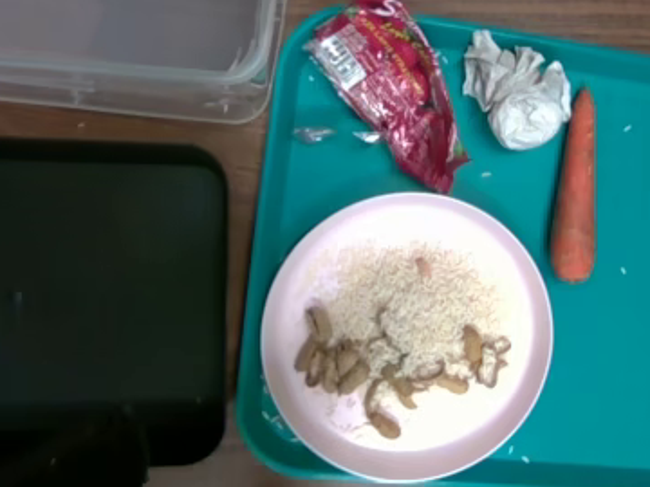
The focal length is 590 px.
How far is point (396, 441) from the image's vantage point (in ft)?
1.268

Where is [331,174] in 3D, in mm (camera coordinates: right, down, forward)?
(5, -45, 385)

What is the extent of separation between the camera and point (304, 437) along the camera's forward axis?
37.8 centimetres

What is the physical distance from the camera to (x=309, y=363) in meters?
0.385

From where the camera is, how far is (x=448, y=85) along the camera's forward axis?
0.380m

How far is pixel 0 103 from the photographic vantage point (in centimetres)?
39.1

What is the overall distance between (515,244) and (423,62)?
12.9cm

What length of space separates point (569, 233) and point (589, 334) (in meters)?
0.079

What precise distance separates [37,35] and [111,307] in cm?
17.2

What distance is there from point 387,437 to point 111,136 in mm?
259

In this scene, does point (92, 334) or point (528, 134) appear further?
point (92, 334)

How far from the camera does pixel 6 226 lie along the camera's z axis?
15.46 inches

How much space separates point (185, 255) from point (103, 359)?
82mm

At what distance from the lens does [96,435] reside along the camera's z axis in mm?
89

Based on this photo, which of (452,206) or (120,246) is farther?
(120,246)

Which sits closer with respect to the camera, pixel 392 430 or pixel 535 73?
pixel 535 73

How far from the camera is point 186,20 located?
15.04 inches

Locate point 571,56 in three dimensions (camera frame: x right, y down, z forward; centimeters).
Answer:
(16.4, -12.6, 36.9)

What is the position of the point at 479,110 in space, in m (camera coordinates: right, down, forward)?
(0.103, -0.089, 0.379)

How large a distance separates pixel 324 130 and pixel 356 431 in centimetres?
19.6

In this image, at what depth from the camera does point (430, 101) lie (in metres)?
0.367
